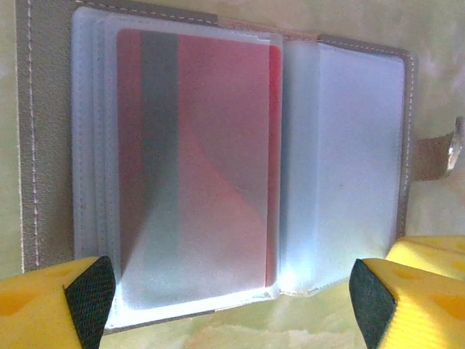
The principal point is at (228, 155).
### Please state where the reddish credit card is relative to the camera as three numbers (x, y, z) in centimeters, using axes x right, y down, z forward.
(-0.9, -1.8, 10.1)

